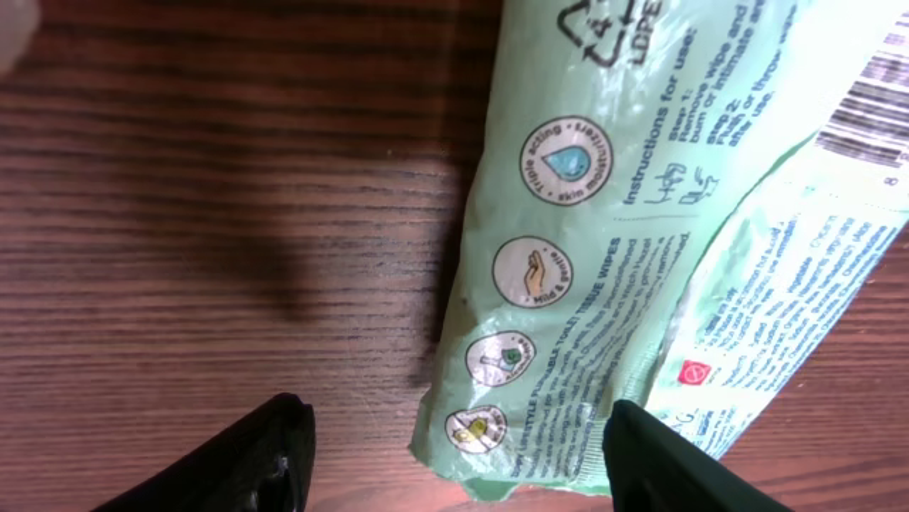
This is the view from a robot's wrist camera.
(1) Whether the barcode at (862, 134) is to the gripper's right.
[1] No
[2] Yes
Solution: 2
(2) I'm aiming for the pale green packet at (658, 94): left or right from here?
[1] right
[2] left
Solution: 1
